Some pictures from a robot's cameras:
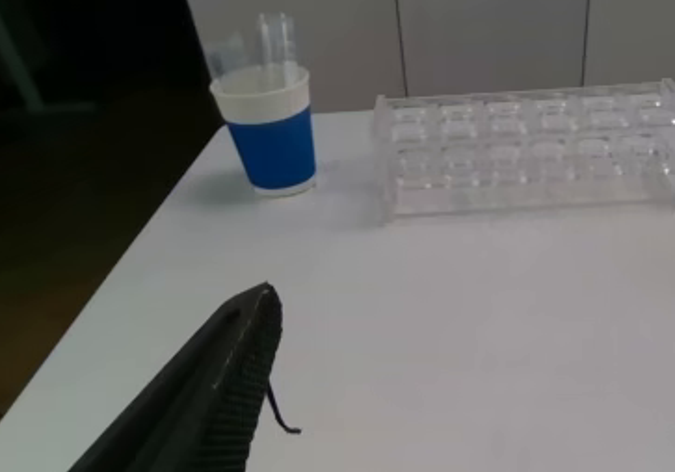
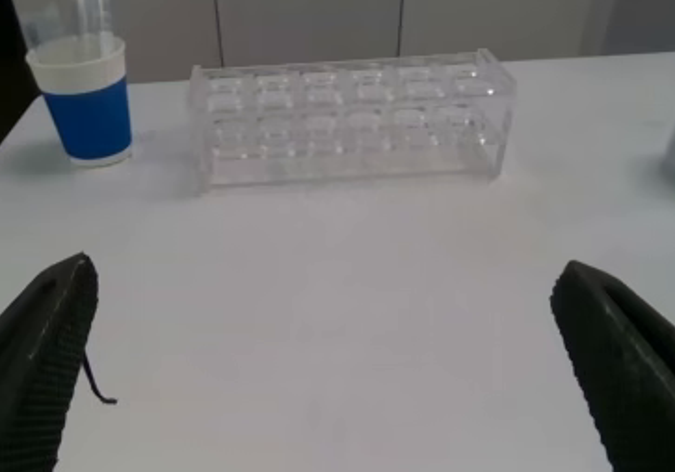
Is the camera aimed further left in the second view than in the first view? No.
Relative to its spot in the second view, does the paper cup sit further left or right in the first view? Right.
